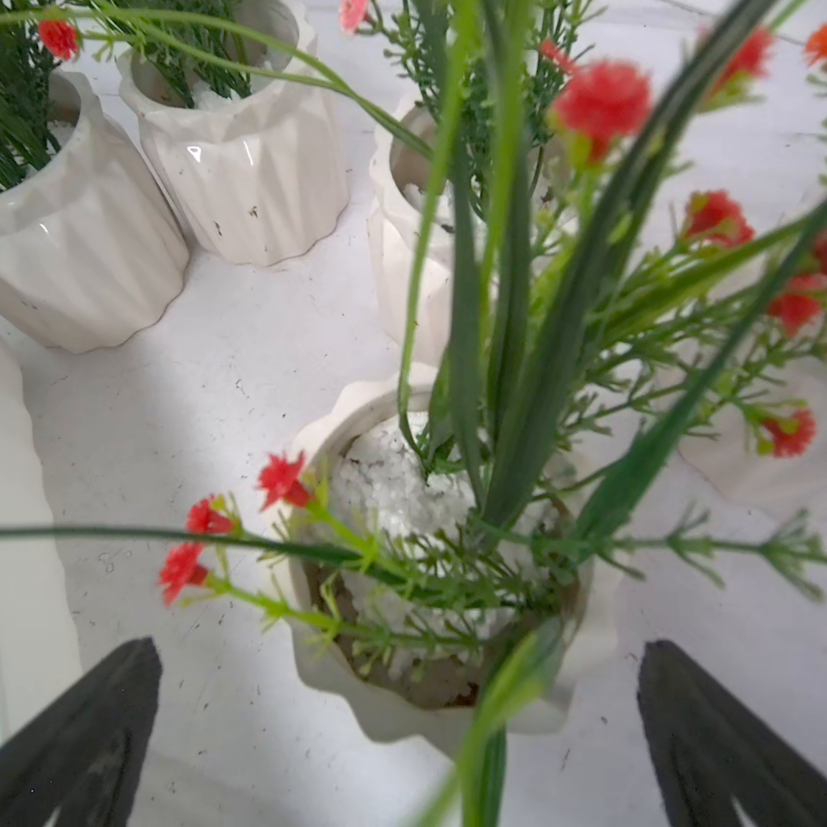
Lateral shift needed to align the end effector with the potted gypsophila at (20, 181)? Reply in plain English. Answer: Best guess: 14.7 cm to the left.
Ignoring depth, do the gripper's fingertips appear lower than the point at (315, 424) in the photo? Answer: Yes.
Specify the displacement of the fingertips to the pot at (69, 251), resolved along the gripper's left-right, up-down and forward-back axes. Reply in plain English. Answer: I'd say 13.2 cm to the left, 4.4 cm up and 13.5 cm forward.
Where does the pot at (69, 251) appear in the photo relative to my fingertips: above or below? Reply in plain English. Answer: In the photo, the pot at (69, 251) is above the fingertips.
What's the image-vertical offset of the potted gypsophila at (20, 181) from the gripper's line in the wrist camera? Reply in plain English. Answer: Jog 6.8 cm up.
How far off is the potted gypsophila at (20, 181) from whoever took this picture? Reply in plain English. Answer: The camera is 19.1 cm from the potted gypsophila at (20, 181).
